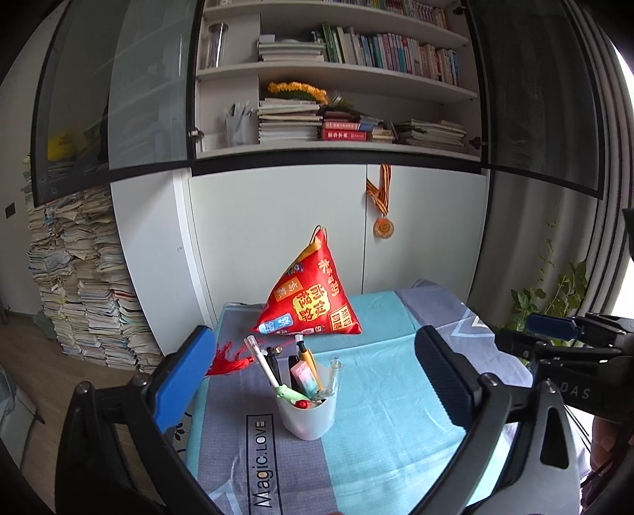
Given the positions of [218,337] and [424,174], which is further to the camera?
[424,174]

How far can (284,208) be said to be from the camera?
68.8 centimetres

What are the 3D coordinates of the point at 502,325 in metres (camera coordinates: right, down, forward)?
(0.773, 0.283, 0.779)

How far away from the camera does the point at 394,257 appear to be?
813 millimetres

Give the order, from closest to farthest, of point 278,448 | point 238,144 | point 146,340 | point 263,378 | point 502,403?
point 502,403
point 278,448
point 263,378
point 238,144
point 146,340

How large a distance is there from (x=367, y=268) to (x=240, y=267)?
41.5 cm

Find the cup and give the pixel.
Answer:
(307,416)

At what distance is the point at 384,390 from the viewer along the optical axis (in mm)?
334

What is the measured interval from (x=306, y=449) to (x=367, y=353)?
0.689ft

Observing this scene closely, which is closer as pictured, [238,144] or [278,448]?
[278,448]

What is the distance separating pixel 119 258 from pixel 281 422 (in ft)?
2.59

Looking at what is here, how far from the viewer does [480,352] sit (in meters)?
0.38

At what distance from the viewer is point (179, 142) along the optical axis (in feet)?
1.74

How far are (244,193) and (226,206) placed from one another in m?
0.07

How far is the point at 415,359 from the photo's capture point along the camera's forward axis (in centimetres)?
38.8

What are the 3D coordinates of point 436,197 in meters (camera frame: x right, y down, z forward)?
(0.406, -0.212, 0.750)

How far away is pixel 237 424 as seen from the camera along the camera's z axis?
27.4cm

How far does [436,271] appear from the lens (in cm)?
87.0
